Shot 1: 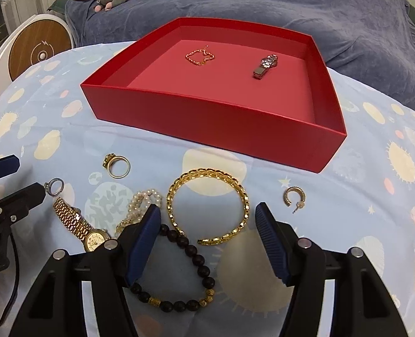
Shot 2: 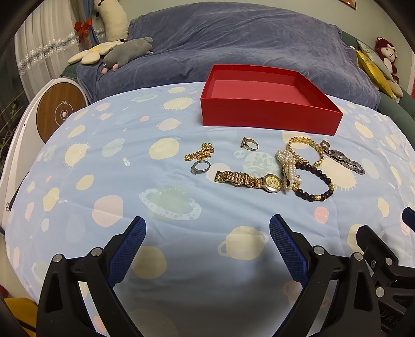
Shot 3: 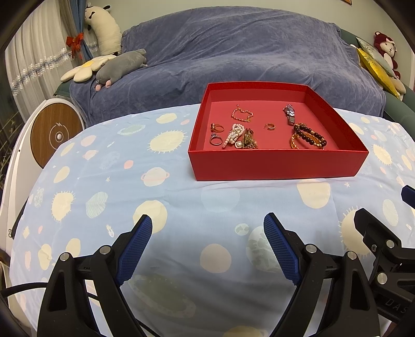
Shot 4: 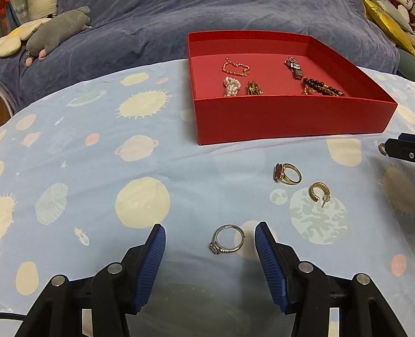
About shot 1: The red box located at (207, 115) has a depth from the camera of 13.5 centimetres.
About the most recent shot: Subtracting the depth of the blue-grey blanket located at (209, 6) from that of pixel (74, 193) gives -63.2 centimetres.
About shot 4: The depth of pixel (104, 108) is 24.9 centimetres.
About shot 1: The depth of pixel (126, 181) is 14.7 centimetres.
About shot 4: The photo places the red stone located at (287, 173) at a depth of 16.3 centimetres.
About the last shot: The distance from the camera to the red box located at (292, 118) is 17.2 centimetres.
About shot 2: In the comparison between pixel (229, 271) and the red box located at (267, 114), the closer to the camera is pixel (229, 271).
